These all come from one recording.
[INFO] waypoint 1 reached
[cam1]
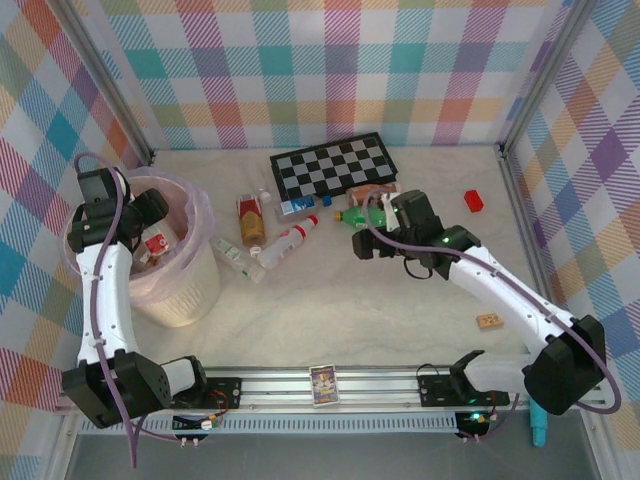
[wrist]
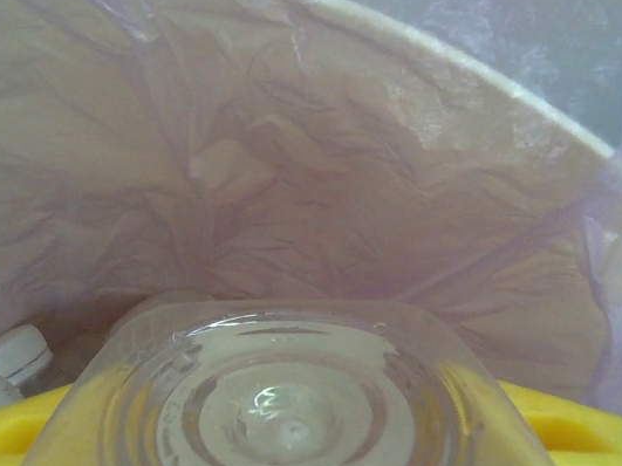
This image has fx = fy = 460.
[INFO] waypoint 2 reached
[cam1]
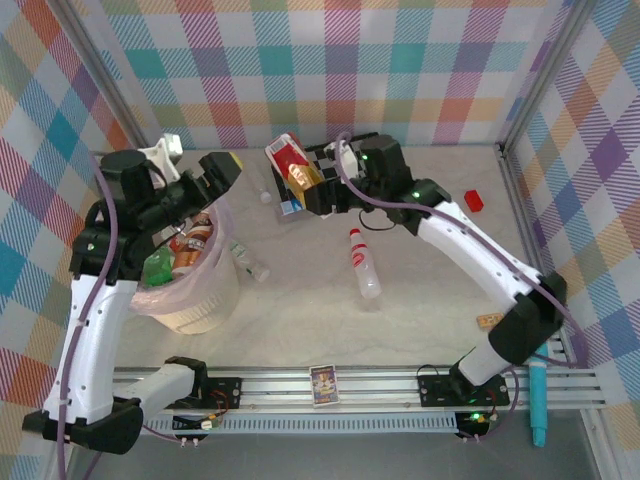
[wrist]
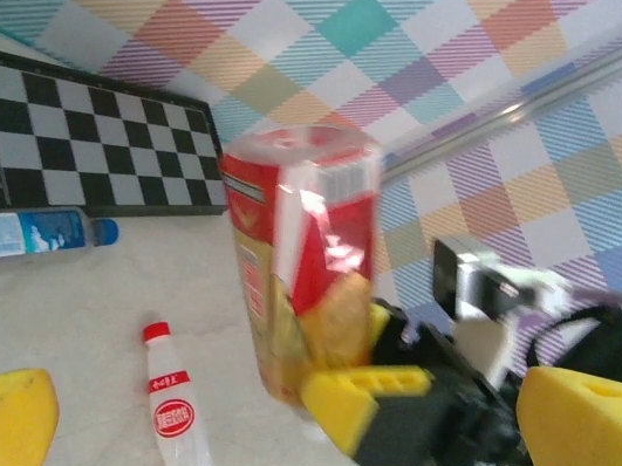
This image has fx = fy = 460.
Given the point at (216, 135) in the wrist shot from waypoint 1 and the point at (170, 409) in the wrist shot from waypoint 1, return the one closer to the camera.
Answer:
It's the point at (170, 409) in the wrist shot from waypoint 1.
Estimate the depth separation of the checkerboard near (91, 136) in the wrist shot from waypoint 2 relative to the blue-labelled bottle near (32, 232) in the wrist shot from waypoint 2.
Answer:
110 millimeters more distance.
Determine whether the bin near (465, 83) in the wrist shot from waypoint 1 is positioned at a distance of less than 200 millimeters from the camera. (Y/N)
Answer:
Y
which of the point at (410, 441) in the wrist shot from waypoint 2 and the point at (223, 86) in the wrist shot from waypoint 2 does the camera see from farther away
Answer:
The point at (223, 86) in the wrist shot from waypoint 2 is further away.
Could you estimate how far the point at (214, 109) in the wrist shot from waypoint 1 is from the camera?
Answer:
About 88 millimeters.
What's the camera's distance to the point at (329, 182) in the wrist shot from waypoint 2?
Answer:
Close to 194 millimeters.
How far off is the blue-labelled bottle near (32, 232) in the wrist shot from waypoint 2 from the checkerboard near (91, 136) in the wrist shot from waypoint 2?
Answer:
The distance is about 158 millimeters.
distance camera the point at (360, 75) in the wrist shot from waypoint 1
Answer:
76 millimeters or so.
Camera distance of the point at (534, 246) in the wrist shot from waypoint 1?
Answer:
Its depth is about 89 millimeters.
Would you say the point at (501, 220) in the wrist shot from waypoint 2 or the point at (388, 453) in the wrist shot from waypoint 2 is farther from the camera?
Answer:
The point at (501, 220) in the wrist shot from waypoint 2 is farther.
